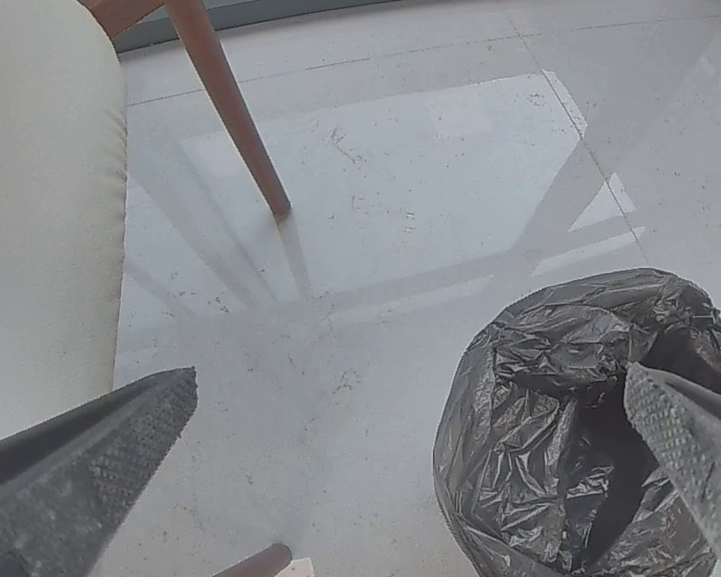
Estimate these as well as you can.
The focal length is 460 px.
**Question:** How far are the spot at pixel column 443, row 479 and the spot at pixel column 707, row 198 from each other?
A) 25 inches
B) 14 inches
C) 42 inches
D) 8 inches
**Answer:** A)

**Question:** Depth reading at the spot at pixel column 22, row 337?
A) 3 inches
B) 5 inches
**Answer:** B)

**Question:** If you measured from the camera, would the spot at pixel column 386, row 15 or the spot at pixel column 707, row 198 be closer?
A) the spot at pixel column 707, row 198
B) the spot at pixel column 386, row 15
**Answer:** A)

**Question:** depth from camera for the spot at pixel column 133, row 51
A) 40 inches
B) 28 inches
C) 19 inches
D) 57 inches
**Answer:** B)

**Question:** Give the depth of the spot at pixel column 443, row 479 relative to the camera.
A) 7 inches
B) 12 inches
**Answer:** B)

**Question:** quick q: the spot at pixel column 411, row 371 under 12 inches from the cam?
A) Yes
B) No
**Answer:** B)

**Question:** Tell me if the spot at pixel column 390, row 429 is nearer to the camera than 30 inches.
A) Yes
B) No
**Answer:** A)

